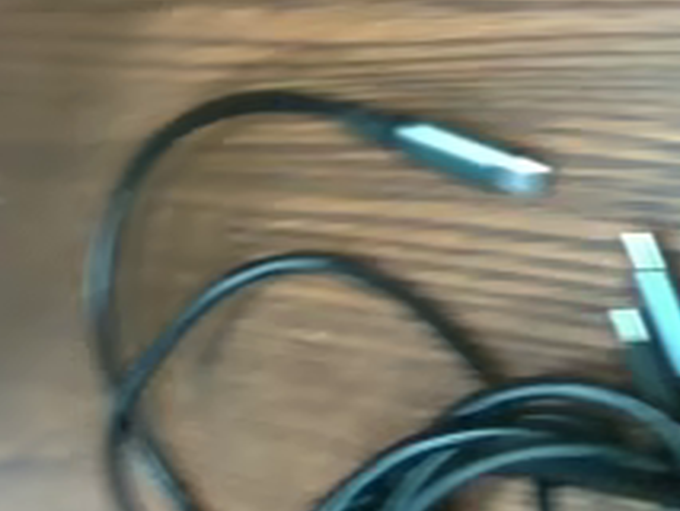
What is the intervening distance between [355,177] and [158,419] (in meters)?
0.094

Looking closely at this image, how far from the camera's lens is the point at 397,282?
0.741ft

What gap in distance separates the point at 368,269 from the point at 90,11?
10.9 centimetres

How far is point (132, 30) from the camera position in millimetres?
272

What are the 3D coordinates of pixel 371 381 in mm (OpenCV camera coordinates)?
(8, 28, 233)

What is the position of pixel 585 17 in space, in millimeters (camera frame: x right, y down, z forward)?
(47, -45, 192)

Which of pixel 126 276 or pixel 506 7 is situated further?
pixel 126 276

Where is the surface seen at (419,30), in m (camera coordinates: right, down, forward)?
(0.017, -0.047, 0.216)

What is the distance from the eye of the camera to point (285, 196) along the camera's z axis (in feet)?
0.801

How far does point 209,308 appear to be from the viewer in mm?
263

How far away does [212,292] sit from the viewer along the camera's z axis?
0.847 feet

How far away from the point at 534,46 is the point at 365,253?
0.198 feet

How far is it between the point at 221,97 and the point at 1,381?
4.93 inches

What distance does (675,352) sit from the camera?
0.183 metres

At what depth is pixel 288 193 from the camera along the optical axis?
24.3 centimetres

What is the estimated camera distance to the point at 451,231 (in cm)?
21.6

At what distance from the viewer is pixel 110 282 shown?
287 millimetres

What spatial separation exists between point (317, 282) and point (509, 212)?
5.4 centimetres

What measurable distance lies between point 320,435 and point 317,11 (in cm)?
9.7

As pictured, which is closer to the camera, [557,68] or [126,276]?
[557,68]
